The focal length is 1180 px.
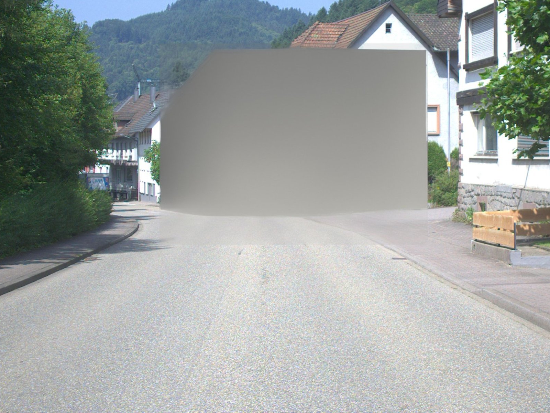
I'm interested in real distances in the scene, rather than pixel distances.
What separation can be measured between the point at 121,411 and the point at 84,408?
32cm

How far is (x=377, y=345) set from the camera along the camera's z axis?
11.4 m

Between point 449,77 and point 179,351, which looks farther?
point 449,77

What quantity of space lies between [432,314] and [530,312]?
116 centimetres

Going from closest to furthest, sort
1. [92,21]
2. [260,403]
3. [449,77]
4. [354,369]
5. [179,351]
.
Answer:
[260,403] < [354,369] < [179,351] < [92,21] < [449,77]

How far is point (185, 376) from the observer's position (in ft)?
31.1

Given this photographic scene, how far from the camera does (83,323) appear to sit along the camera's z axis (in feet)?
44.8

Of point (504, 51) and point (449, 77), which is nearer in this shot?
point (504, 51)

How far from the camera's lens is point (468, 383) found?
9.26 m

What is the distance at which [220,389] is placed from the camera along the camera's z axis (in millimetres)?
8785

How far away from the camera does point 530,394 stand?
348 inches

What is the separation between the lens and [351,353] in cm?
1104

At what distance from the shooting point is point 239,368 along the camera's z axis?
32.8 ft

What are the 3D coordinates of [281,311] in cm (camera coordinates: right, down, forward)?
(8, 128, 1444)

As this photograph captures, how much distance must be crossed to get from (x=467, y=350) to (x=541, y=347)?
2.62ft

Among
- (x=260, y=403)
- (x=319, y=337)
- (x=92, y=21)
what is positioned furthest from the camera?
(x=92, y=21)

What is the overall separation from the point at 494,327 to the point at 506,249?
9257 mm

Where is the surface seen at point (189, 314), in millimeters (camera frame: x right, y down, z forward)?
(-1031, 1283, 14154)

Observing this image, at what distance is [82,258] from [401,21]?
46438 millimetres

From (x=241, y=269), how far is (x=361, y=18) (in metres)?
55.7

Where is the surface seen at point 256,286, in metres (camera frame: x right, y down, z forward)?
(-0.28, 1.20, 17.80)

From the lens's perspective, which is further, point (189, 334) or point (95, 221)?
point (95, 221)

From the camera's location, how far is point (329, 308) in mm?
14865
